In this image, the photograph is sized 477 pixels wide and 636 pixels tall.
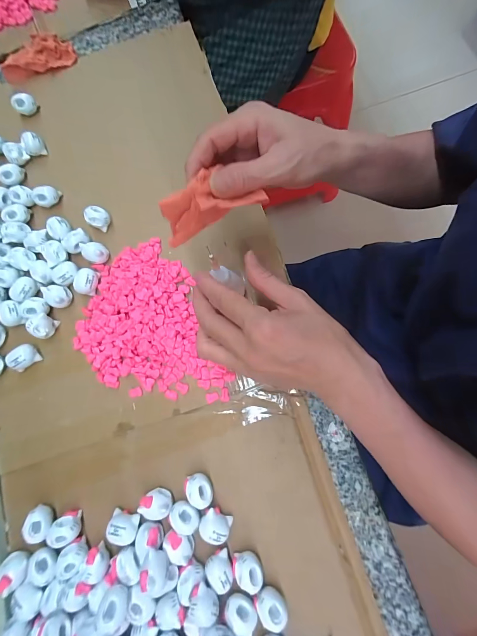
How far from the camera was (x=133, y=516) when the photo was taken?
0.27m

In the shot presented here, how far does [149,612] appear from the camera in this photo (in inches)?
9.94

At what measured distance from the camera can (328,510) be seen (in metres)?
0.27

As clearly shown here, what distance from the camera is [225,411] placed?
0.935ft

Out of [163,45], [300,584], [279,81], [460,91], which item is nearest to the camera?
[300,584]

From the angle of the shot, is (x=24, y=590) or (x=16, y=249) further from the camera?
(x=16, y=249)

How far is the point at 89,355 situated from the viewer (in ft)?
0.96

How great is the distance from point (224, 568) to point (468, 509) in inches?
7.53

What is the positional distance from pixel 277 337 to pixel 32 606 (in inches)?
11.56

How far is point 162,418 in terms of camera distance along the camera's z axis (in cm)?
28.6

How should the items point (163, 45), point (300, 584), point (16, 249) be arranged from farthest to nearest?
point (163, 45) → point (16, 249) → point (300, 584)

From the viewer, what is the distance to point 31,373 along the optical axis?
305mm

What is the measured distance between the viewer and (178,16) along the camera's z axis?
1.173 feet

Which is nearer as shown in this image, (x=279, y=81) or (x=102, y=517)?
(x=102, y=517)

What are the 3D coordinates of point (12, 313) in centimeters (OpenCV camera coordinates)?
(-22.0, -0.7, 29.6)

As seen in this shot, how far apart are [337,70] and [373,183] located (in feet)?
1.74

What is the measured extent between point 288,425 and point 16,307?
0.944 feet

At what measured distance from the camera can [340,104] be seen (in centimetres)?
68.0

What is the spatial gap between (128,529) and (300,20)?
0.72 metres

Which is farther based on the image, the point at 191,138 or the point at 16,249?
the point at 191,138

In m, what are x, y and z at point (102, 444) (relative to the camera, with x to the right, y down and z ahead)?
(-0.125, 0.115, 0.289)

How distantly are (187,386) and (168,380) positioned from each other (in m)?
0.02

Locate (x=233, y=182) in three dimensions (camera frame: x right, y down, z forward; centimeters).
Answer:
(-0.3, -9.8, 20.3)
